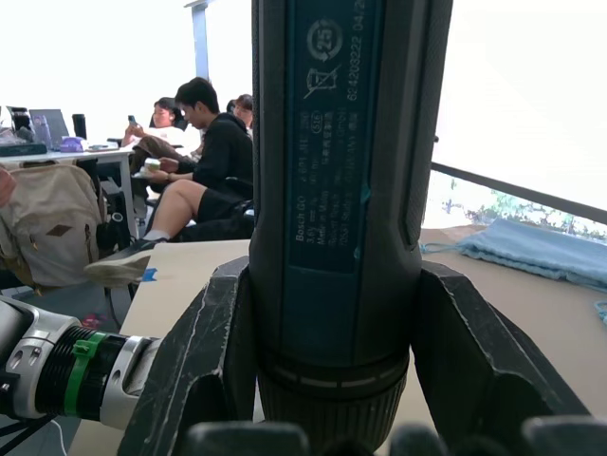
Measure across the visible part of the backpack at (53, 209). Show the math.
True span ≈ 41.0 cm
Endpoints: (53, 161), (53, 286)
Span in the image = 286 − 161 = 125 px
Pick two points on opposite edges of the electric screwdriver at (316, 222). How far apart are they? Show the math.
True span ≈ 3.1 cm
Endpoints: (256, 222), (420, 224)
Span in the image = √((420 − 256)² + (224 − 222)²) = 164 px
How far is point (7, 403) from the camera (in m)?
0.218
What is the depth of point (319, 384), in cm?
7.9
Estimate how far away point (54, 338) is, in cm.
23.6
